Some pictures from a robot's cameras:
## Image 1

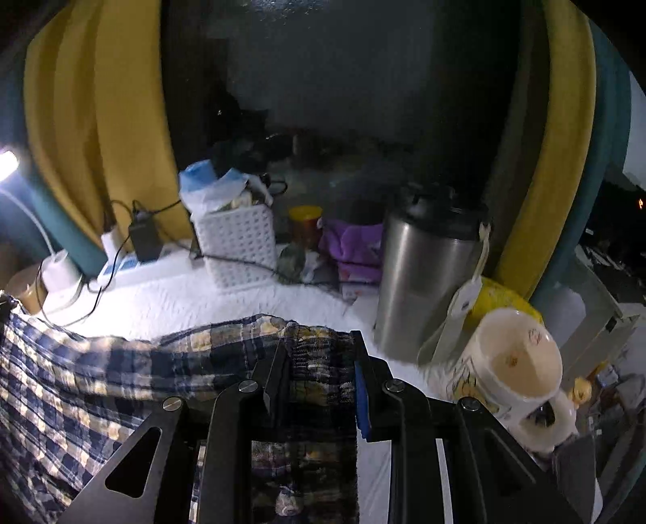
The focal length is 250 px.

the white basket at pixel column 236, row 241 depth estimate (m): 0.280
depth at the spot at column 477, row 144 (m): 0.377
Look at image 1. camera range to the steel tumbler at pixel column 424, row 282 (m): 0.167
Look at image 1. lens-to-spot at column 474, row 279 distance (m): 0.144
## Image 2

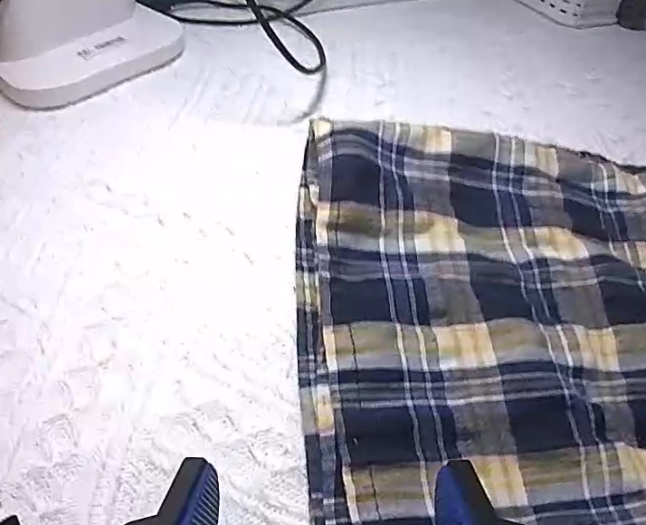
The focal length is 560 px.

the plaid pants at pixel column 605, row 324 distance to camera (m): 0.170
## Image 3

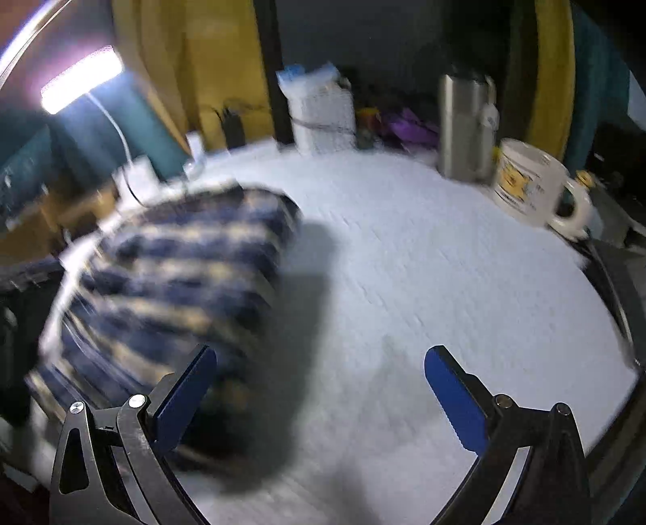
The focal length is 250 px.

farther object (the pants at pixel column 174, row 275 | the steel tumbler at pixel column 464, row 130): steel tumbler
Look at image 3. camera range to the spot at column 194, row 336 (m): 0.132
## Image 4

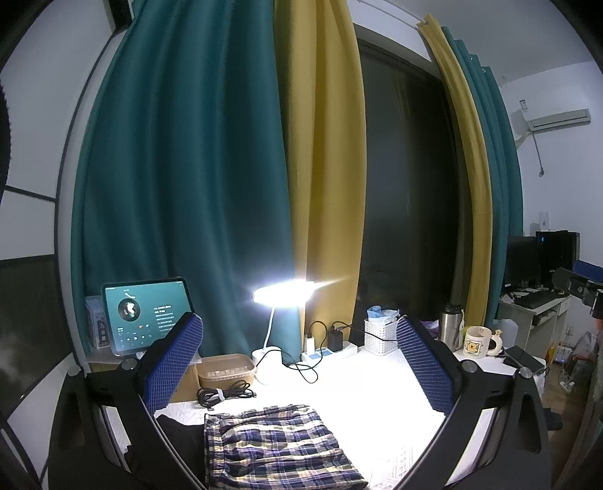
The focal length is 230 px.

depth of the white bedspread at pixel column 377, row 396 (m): 0.486
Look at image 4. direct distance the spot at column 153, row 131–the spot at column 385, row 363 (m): 0.981
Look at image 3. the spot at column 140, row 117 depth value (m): 0.292
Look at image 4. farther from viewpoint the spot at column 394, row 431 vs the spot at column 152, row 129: spot at column 152, row 129
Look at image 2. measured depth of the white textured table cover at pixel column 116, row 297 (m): 0.169
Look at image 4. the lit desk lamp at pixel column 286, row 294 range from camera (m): 0.533
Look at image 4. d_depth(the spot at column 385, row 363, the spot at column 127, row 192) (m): 0.153
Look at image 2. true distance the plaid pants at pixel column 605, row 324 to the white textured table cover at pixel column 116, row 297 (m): 0.162
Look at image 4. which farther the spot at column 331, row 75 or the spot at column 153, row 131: spot at column 331, row 75
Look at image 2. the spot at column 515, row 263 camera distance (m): 0.183
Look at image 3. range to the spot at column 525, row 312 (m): 0.146
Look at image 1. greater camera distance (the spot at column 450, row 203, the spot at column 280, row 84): spot at column 280, row 84
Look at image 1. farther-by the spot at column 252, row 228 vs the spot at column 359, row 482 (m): 0.134
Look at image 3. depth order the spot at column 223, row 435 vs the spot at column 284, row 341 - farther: spot at column 284, row 341
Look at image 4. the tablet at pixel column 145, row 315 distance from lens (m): 0.448
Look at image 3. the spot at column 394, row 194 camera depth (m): 0.276
